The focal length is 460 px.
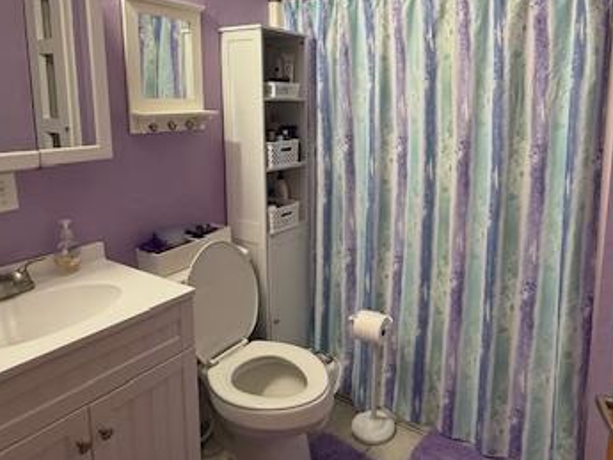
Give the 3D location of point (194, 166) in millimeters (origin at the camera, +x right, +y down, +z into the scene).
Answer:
(-435, -276, 1958)

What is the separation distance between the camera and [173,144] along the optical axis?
1.86 metres

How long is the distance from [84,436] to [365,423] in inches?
47.1

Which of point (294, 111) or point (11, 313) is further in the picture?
point (294, 111)

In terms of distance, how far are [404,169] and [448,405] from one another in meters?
1.02

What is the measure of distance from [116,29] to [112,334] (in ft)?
3.27

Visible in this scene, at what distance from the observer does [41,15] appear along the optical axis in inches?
55.7

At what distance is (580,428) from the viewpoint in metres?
1.66

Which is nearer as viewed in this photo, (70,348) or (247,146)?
(70,348)

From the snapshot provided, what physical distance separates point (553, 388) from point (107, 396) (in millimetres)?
1462

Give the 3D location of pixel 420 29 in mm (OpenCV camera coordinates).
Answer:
(462, -811, 1709)

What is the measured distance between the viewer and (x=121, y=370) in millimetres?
1330

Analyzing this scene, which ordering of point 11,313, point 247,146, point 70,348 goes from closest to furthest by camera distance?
1. point 70,348
2. point 11,313
3. point 247,146

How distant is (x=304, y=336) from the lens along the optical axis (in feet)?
8.02

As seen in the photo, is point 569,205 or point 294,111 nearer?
point 569,205

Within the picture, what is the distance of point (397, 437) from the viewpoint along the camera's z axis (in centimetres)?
207

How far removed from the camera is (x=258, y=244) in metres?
2.09

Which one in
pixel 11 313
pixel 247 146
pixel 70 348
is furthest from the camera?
pixel 247 146

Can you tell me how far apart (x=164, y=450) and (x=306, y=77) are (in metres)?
1.50

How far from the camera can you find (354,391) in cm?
228

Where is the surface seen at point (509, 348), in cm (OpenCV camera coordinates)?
(82, 47, 180)

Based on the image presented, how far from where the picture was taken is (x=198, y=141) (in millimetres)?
1944

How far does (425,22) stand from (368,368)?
1.56 m
